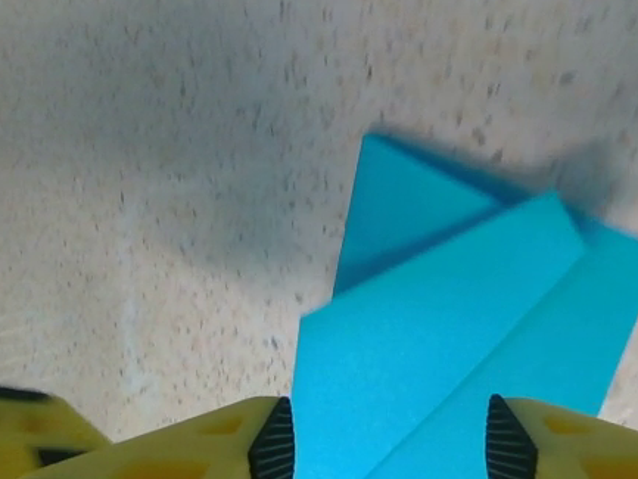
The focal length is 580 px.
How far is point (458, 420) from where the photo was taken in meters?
0.170

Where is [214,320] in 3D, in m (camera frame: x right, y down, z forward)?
(-0.046, 0.036, 0.268)

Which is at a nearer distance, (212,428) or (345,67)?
(212,428)

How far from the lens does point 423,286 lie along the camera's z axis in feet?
0.512

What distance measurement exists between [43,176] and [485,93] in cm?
34.2

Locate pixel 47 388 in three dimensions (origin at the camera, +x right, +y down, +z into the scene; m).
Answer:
(-0.201, 0.111, 0.459)

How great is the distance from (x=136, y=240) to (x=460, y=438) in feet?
0.680

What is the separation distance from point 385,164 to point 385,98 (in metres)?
0.020

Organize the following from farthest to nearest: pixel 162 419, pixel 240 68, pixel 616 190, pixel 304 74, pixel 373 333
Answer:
1. pixel 162 419
2. pixel 240 68
3. pixel 304 74
4. pixel 373 333
5. pixel 616 190

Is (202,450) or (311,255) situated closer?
(202,450)

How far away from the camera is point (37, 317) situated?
0.454 metres

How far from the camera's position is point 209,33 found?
9.41 inches

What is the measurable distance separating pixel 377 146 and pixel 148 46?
154 millimetres

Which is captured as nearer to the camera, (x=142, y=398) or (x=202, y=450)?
(x=202, y=450)

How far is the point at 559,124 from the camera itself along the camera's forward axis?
0.443ft

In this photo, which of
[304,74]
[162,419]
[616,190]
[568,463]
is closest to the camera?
[568,463]

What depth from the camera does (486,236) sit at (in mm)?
142

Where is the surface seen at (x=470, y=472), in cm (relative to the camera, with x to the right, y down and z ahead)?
(4.5, 6.9, 17.1)

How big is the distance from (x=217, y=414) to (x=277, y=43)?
156 millimetres

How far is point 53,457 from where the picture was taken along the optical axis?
154mm

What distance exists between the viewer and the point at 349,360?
179mm

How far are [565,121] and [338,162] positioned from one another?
0.266ft

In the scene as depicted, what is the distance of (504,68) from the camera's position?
0.144 metres
